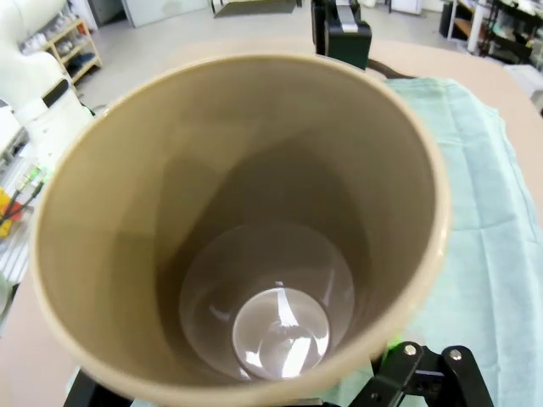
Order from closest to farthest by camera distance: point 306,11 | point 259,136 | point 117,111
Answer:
point 117,111 → point 259,136 → point 306,11

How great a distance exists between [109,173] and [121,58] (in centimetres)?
321.0

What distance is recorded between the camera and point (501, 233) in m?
0.194

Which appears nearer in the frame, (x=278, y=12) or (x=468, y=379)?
(x=468, y=379)

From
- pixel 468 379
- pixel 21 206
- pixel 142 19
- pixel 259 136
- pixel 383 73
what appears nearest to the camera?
pixel 468 379

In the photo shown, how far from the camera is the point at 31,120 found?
366 millimetres

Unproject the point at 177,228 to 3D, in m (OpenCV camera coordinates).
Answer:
(-0.045, 0.008, 0.137)

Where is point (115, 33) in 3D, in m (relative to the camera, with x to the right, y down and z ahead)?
(-2.079, -2.307, 3.168)

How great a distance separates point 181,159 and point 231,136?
0.023 metres

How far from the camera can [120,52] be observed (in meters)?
2.654

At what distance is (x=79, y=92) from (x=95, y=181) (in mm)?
2966

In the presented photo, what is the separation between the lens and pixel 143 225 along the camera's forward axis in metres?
0.121

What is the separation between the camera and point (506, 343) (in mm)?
148

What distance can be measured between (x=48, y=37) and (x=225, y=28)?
1.701 meters

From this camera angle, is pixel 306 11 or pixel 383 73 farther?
pixel 306 11

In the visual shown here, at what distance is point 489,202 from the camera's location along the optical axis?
0.211m

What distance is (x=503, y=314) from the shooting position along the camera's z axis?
0.526ft

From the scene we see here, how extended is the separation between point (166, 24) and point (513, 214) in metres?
3.838

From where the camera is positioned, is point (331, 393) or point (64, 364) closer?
point (331, 393)

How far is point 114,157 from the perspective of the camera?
103 mm

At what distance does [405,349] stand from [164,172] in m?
0.116

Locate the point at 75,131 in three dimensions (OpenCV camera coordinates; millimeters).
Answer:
(-344, -137, 439)

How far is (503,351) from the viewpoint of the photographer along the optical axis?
0.478 feet
